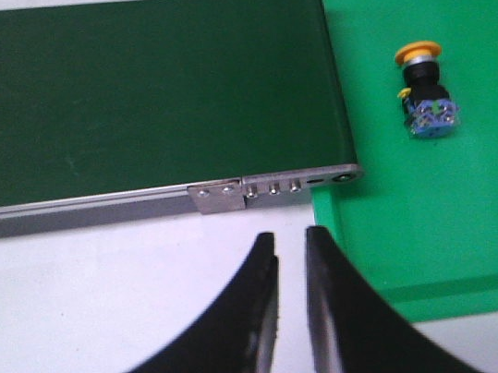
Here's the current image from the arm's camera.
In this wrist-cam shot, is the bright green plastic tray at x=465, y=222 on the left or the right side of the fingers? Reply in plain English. From what I can see, right.
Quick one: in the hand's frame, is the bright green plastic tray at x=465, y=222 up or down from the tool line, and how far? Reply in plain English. Move 10.9 centimetres down.
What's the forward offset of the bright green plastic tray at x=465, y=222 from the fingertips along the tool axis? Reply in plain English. About 20.6 centimetres, forward only.
